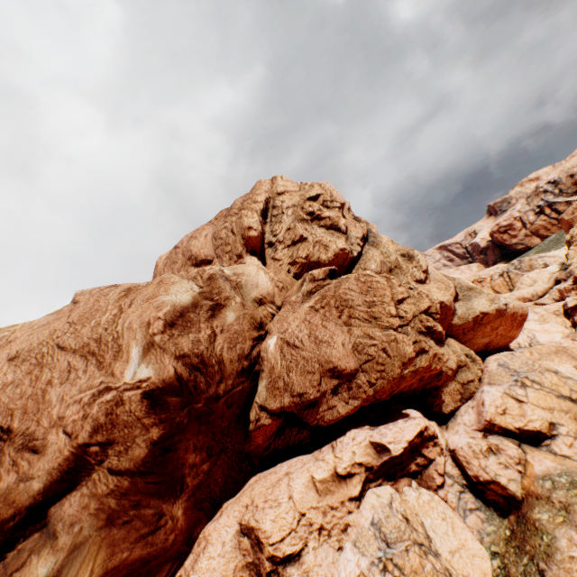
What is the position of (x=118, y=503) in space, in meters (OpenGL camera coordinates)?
(-7.17, -9.07, -12.17)

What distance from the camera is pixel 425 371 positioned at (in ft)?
67.1

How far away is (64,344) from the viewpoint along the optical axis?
1327 cm

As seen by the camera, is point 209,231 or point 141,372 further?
point 209,231

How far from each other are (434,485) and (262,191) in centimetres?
2646

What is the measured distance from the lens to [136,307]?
14477 mm

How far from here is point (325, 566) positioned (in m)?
13.8

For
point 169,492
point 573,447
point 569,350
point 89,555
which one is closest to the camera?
point 89,555

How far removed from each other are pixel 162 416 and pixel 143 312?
4.92m

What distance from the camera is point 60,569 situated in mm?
10906

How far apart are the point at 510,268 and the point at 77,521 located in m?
68.2

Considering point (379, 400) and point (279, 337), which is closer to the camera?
point (279, 337)

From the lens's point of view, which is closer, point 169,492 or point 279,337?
point 169,492

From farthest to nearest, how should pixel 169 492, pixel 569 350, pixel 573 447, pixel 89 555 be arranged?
pixel 569 350
pixel 573 447
pixel 169 492
pixel 89 555

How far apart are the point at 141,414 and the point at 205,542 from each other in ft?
27.1

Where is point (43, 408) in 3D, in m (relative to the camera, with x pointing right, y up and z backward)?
(-10.11, -4.97, -11.92)

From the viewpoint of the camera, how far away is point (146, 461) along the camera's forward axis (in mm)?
12562

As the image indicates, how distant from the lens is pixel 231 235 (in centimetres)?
2497

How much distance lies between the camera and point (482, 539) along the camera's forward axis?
1705 centimetres

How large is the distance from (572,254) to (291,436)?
135 ft

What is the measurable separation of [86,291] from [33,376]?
6.87 metres

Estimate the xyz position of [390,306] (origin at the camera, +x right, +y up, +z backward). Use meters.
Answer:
(6.79, -1.17, -19.14)

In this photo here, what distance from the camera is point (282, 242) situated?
25.4 meters
